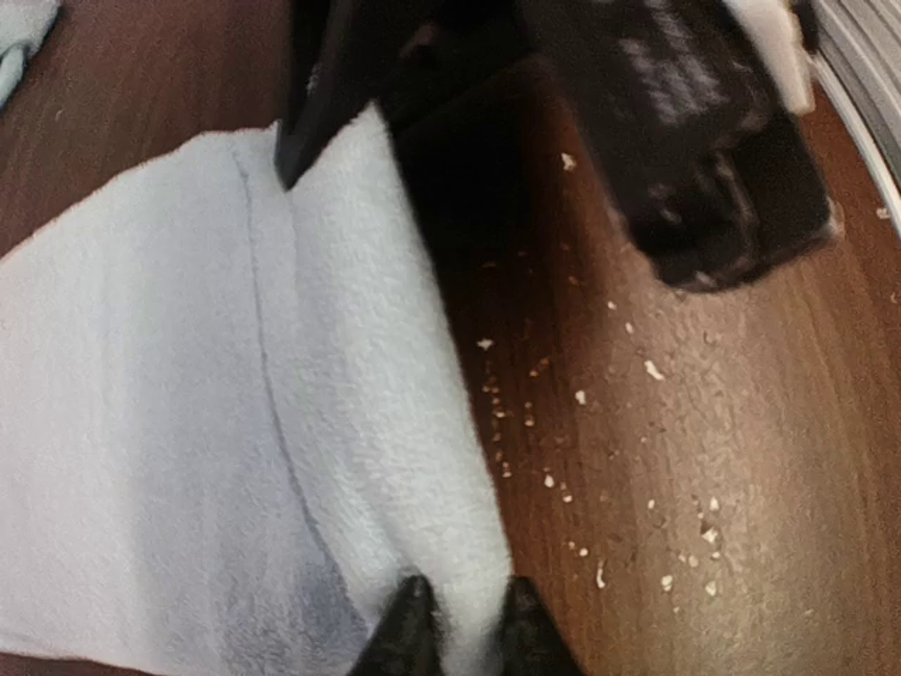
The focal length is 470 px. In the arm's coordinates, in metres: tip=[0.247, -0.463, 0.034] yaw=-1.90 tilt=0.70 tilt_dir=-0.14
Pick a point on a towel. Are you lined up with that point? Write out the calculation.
Towel: pixel (240, 447)
Spot straight below the gripper: (468, 597)
Gap right in the image: about -0.064 m
Gap up in the image: about 0.032 m
Image right, in the arm's axes = (cos(yaw), sin(yaw)) = (cos(-1.90), sin(-1.90)) = (-0.323, -0.946)
Image up, in the arm's axes = (-sin(yaw), cos(yaw)) = (0.946, -0.323)
Move = gap right * image right + gap up * image up = -0.064 * (-0.323, -0.946) + 0.032 * (0.946, -0.323) = (0.051, 0.050) m
New position = tip + move = (0.247, -0.463) + (0.051, 0.050) = (0.298, -0.413) m
Distance to move = sqrt(0.051^2 + 0.050^2) = 0.071 m
Lined up (within 0.02 m)? 0.071 >= 0.02, so no
